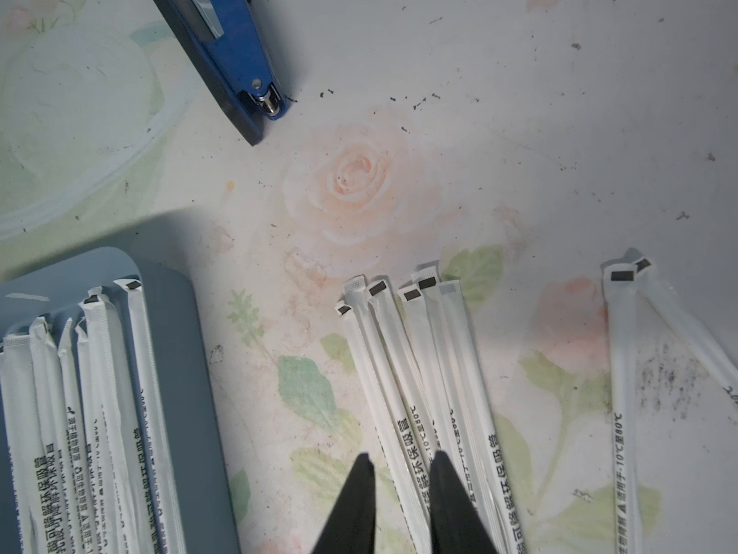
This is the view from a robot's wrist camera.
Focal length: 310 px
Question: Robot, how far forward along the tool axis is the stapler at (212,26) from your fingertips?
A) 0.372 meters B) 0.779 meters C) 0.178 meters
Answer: C

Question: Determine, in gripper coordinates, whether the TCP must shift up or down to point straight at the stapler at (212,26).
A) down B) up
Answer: B

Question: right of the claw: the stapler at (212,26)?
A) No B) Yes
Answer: A

